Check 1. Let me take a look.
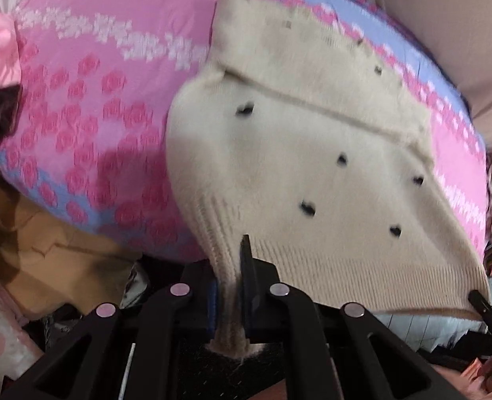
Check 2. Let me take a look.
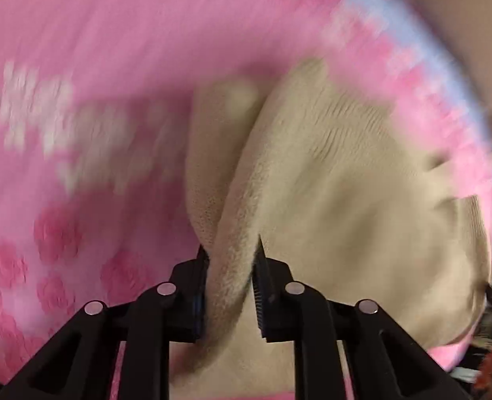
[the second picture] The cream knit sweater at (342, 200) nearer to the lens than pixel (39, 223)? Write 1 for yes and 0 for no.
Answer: 0
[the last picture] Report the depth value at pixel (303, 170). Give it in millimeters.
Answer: About 162 millimetres from the camera.
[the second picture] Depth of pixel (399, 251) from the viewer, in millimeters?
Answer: It's roughly 189 millimetres from the lens.
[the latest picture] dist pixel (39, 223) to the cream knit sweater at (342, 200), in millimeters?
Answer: 215 millimetres or so.
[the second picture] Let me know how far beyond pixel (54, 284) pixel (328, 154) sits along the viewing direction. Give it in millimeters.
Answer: Close to 52 millimetres.
